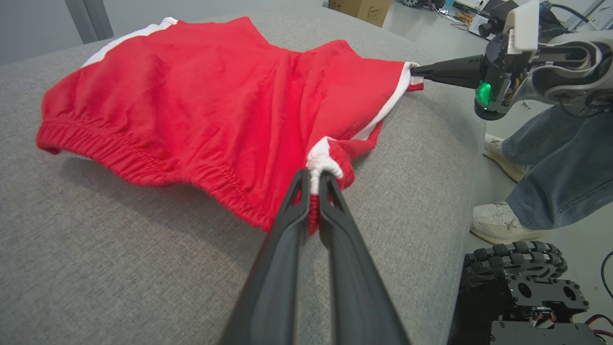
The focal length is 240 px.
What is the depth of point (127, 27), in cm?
49.2
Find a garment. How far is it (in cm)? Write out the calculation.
Position in the image: (198, 107)
Endpoints: (83, 65), (362, 154)
Size in pixels = √((362 − 83)² + (154 − 65)²) = 293 px
Physical size ≈ 21.4 cm
Distance from the camera = focal length × physical size / size in pixels = 240 × 21.4 / 293 = 17.5 cm
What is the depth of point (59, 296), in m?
0.096
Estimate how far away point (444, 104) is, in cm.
32.1
